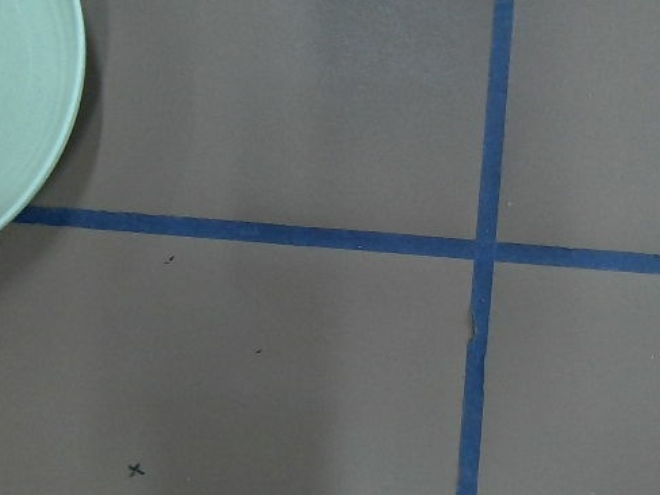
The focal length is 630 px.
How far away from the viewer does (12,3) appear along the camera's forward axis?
1.083 feet

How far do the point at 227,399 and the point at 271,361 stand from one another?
0.029 metres

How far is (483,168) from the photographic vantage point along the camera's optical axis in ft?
1.045

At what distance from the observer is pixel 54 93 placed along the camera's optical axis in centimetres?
31.9

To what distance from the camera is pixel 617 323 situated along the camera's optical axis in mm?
308

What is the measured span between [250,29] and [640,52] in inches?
7.95

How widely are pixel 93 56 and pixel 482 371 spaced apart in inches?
10.13

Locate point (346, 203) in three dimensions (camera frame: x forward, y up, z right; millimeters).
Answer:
(321, 22, 9)

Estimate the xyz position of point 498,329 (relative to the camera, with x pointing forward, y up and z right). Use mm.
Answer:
(311, -41, 85)

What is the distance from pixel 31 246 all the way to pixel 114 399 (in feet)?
0.292

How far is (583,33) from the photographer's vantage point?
322 millimetres

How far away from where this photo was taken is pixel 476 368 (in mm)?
310

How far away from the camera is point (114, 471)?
0.316 m

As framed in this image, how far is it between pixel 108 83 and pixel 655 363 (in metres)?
0.314

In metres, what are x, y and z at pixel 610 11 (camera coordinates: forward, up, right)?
(0.322, 0.122, 0.145)

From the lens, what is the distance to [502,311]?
1.023 ft

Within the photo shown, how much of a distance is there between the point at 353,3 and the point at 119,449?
258mm

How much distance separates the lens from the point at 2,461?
319 mm
